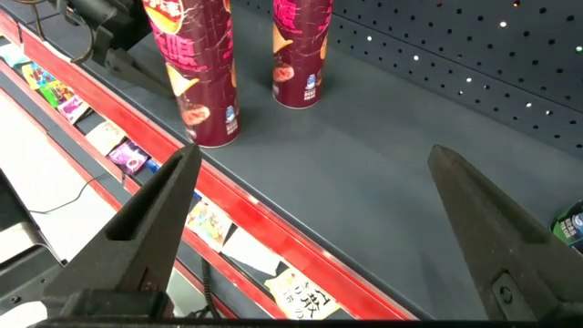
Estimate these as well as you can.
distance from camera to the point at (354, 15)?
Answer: Around 0.44 metres
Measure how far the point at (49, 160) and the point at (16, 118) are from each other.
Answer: Around 0.39 metres
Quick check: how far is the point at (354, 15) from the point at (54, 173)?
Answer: Around 1.51 metres
